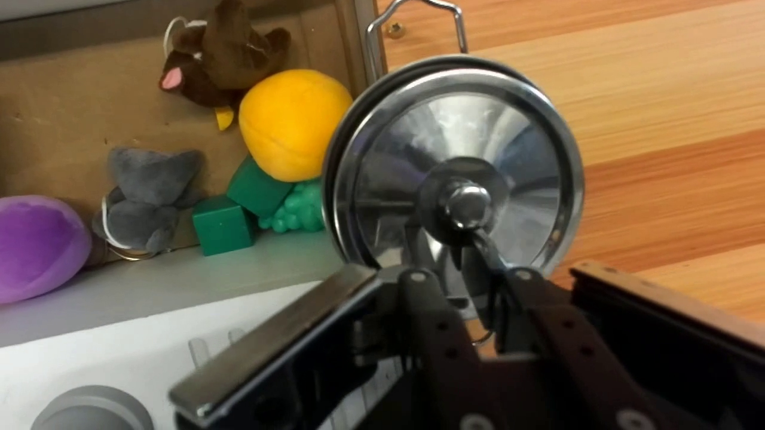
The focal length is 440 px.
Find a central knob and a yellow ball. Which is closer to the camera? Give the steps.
Central knob: pixel (469, 206), depth ~ 15.1 cm
Yellow ball: pixel (296, 126), depth ~ 23.4 cm
Compare the depths: 15.1 < 23.4
Closer to the camera: central knob
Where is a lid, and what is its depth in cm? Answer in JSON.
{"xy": [418, 149], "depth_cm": 15.8}
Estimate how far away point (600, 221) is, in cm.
22.6
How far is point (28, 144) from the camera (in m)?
0.27
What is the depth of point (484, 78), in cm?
15.3
